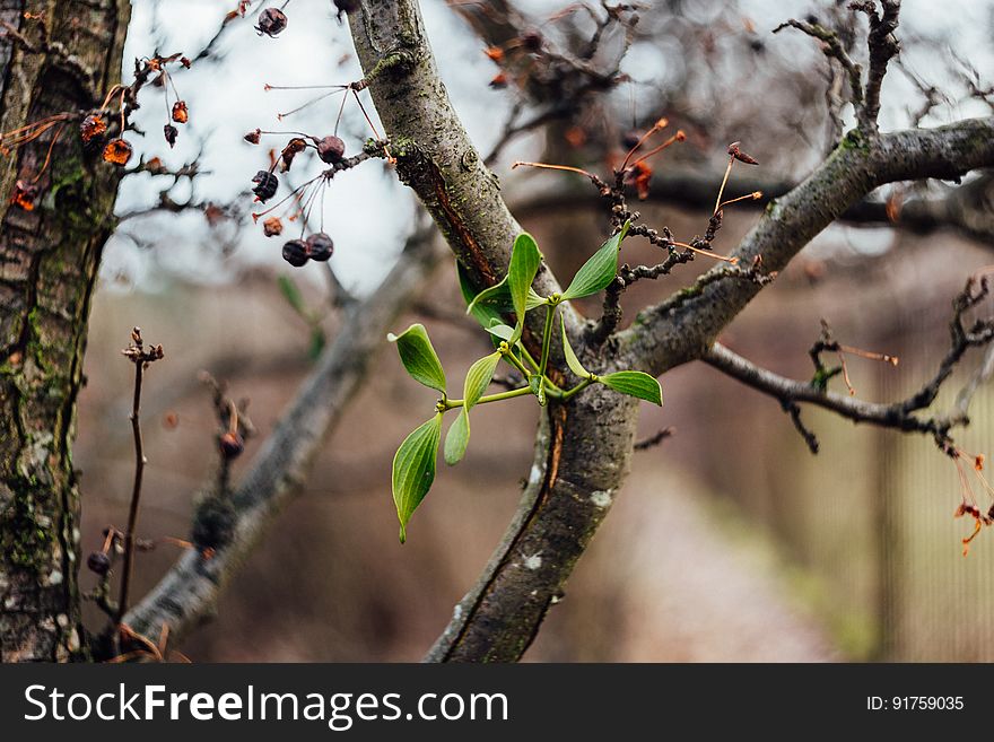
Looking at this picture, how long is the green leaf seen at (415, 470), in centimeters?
4.2 cm
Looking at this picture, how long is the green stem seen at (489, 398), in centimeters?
2.8 cm
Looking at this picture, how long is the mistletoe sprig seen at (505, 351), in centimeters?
10.5 cm
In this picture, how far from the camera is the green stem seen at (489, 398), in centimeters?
35.1 cm
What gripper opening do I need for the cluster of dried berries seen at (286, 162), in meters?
0.032 m
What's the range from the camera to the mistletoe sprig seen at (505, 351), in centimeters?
34.4 cm
